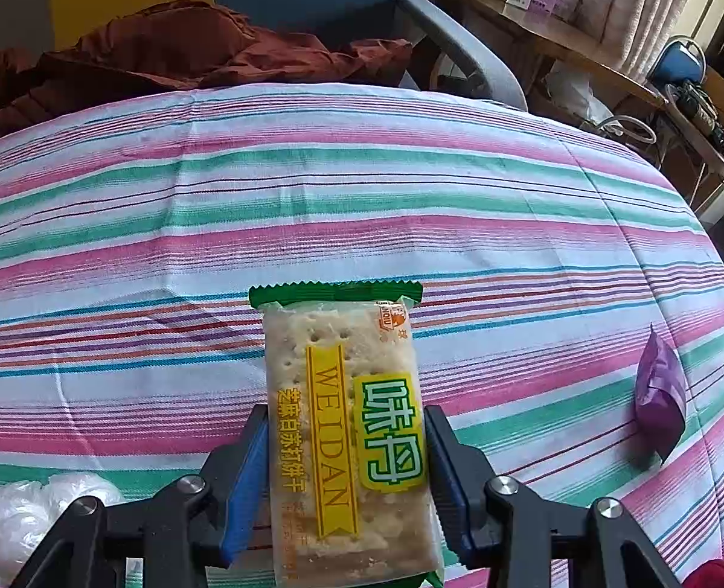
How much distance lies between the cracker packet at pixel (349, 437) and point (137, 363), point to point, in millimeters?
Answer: about 106 mm
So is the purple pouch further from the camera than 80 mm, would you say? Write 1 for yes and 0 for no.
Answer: 1
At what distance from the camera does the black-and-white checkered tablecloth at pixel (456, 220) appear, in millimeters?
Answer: not in the image
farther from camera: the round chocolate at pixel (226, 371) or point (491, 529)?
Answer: no round chocolate in this image
